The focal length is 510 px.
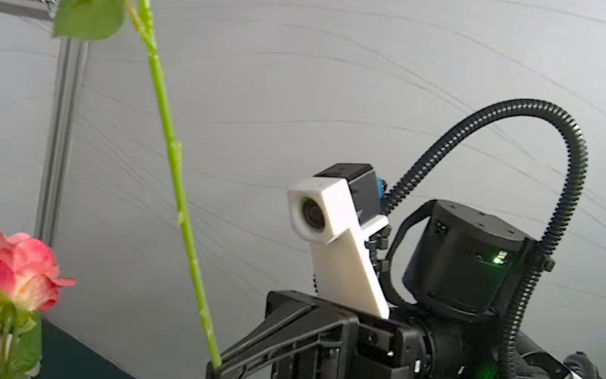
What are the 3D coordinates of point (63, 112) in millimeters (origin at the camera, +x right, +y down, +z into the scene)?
(-456, -136, 917)

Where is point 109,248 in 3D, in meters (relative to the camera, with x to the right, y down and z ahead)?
(-0.380, 0.106, 0.939)

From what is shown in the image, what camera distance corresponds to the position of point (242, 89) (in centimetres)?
81.8

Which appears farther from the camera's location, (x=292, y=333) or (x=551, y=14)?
(x=551, y=14)

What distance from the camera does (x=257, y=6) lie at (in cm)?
79.6

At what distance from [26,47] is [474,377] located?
0.811 m

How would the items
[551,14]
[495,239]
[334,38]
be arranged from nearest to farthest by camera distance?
[495,239] < [551,14] < [334,38]

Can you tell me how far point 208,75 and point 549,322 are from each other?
23.30 inches

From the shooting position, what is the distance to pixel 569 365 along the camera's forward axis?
16.14 inches

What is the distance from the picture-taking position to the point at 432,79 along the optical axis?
730 millimetres

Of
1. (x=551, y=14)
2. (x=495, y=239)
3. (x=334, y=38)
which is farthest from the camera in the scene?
(x=334, y=38)

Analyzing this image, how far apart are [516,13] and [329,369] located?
56.1cm

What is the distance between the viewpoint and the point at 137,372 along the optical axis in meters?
0.949

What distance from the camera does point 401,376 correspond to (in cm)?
28.3

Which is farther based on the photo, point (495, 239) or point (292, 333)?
point (495, 239)

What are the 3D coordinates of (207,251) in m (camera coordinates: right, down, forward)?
(-0.171, 0.101, 0.872)

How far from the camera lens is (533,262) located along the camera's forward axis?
34.4 centimetres

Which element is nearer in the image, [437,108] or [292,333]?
[292,333]

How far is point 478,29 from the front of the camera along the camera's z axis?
0.706 metres

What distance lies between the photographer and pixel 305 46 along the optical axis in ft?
2.559

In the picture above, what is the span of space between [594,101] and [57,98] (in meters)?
0.831

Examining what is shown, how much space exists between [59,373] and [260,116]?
21.44 inches

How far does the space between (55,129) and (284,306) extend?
31.15 inches
